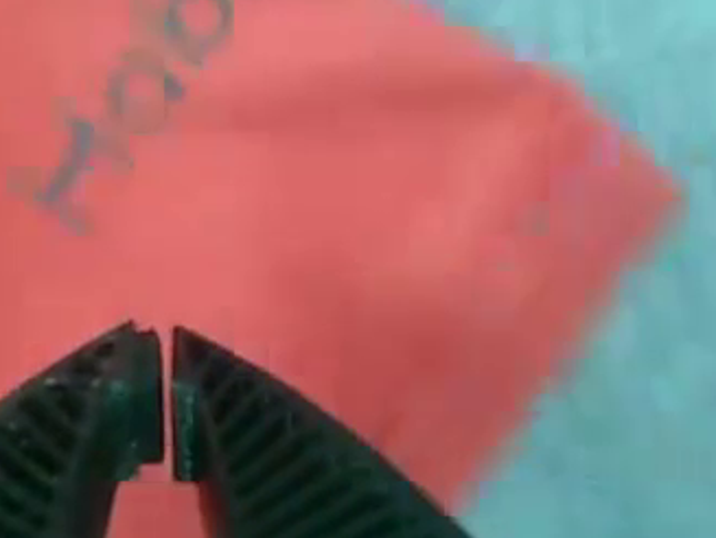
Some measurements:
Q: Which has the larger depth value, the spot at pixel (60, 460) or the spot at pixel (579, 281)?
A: The spot at pixel (579, 281).
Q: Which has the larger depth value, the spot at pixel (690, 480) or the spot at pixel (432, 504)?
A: The spot at pixel (690, 480).
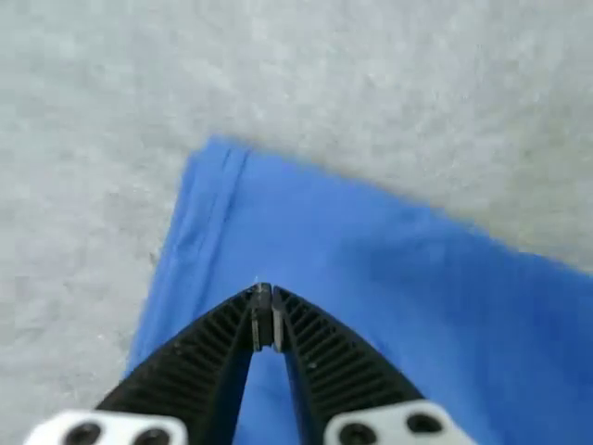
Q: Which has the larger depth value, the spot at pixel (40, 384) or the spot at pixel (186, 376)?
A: The spot at pixel (40, 384).
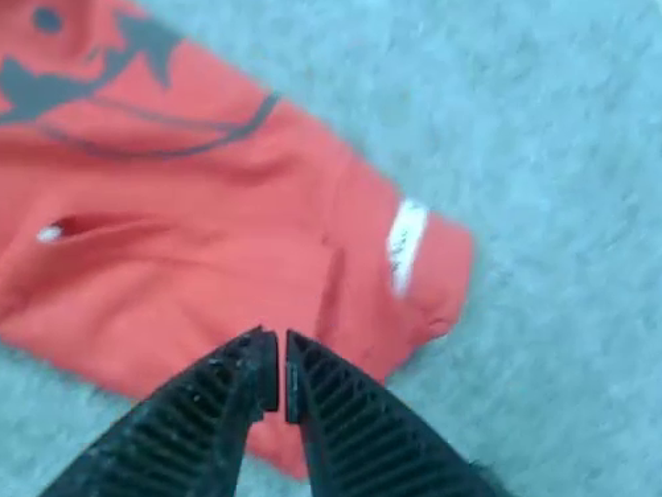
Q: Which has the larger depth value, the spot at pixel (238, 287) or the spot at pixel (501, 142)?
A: The spot at pixel (501, 142).
